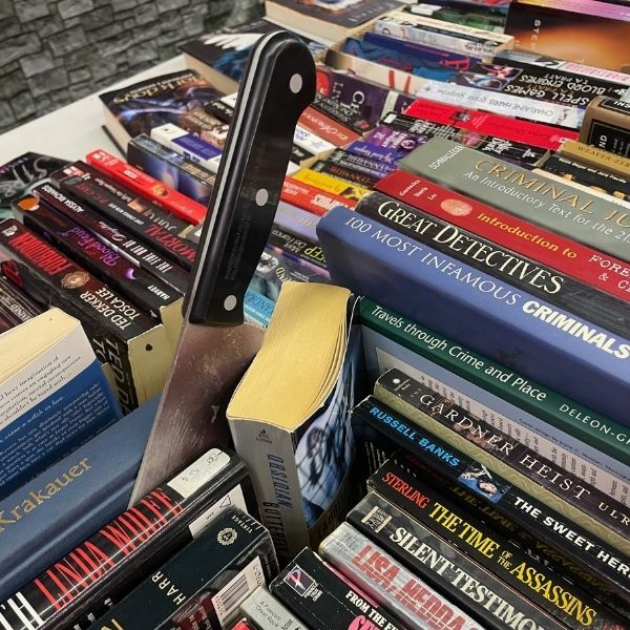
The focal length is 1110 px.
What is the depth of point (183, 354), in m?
0.597
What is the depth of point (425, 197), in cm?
65.0
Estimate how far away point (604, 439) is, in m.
0.554
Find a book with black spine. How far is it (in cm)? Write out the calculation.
Location: (487, 489)
Opposite edges: (355, 410), (628, 586)
Size in the image = sqrt((628 - 355)**2 + (586 - 410)**2) = 325 px
Real size ~ 17.2 cm
Distance = focal length * real size / size in the image = 1110 * 17.2 / 325 = 58.7 cm
